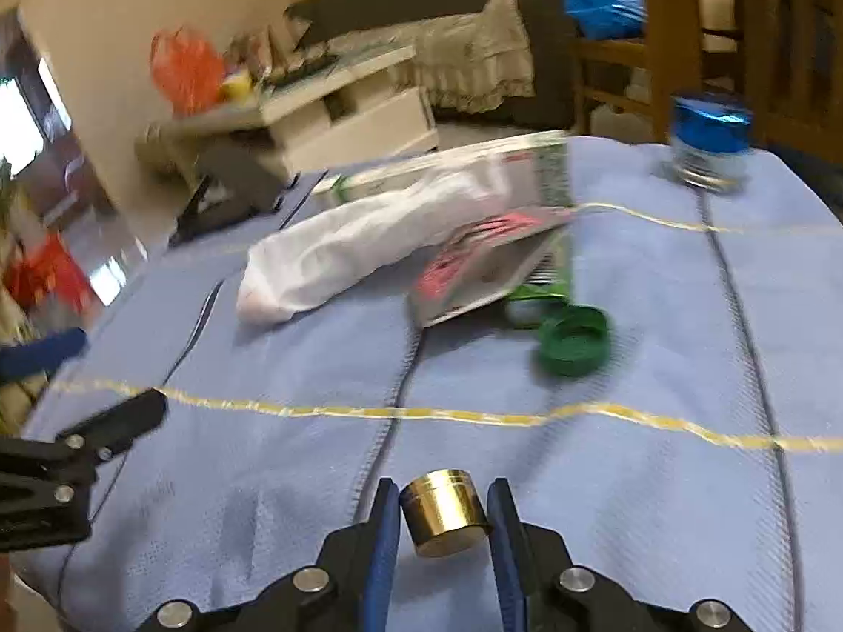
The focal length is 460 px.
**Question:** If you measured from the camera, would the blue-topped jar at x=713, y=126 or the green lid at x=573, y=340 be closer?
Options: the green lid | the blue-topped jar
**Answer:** the green lid

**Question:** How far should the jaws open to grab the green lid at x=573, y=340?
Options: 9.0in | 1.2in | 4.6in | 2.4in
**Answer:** 1.2in

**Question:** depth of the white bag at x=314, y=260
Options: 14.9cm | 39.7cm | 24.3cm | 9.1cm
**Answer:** 24.3cm

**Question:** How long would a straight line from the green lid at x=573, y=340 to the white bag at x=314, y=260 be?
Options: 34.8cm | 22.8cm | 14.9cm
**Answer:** 14.9cm

